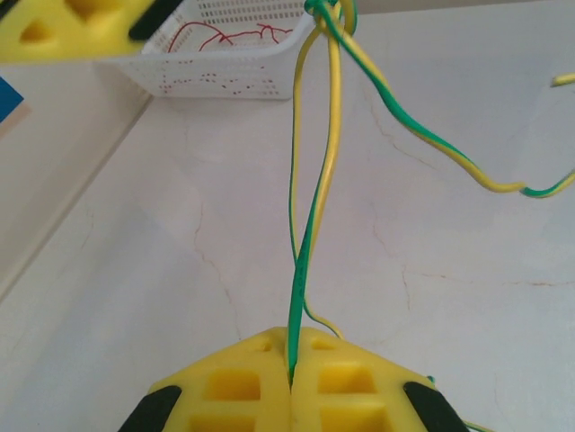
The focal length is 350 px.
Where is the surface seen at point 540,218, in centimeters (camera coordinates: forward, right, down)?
(32.3, 23.3, 0.3)

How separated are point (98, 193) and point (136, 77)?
193 mm

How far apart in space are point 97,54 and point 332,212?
32.2cm

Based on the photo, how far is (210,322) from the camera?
0.356m

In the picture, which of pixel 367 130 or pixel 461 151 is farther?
pixel 367 130

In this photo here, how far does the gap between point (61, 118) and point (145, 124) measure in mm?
118

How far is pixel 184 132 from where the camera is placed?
1.776 feet

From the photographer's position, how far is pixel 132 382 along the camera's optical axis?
344 mm

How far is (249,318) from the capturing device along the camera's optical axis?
34.8 cm

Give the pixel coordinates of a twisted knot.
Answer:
(328,13)

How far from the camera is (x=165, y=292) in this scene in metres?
0.391

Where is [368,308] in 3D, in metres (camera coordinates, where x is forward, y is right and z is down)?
(0.321, 0.073, 0.084)

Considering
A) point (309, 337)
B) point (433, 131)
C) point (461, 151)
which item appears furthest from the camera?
point (433, 131)

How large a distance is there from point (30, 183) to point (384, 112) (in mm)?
494

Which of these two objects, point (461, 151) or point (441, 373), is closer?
point (441, 373)

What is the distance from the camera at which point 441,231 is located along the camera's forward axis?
0.342 metres

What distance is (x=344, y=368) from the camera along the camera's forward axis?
72mm

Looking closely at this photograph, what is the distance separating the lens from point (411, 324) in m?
0.304
